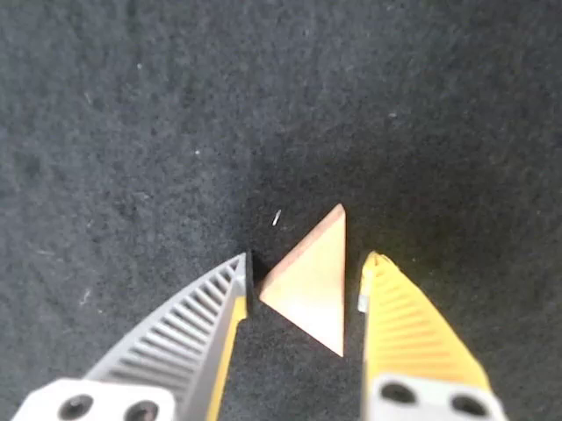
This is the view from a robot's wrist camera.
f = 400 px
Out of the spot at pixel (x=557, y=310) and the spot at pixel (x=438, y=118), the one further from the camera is the spot at pixel (x=557, y=310).
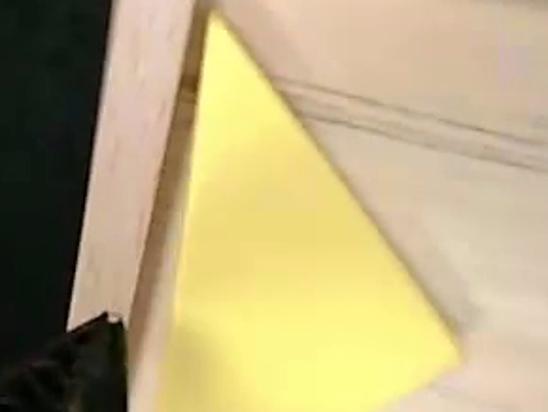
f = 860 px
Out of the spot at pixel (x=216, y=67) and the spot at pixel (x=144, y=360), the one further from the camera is the spot at pixel (x=144, y=360).
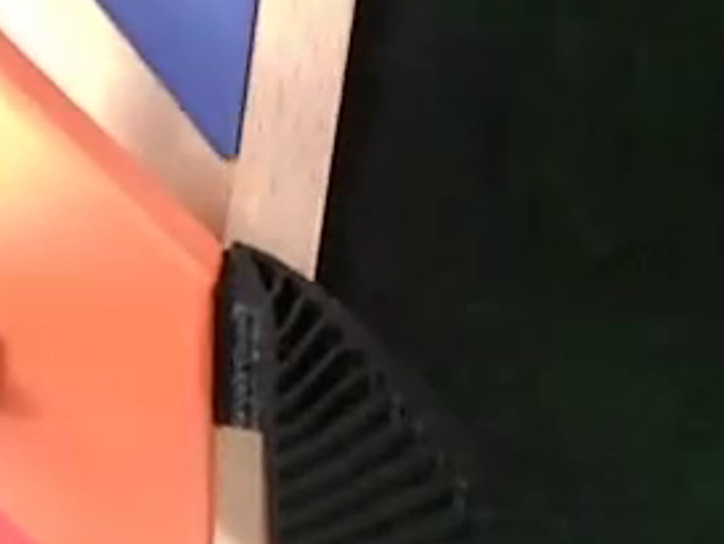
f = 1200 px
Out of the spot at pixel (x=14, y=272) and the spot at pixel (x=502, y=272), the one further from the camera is the spot at pixel (x=502, y=272).
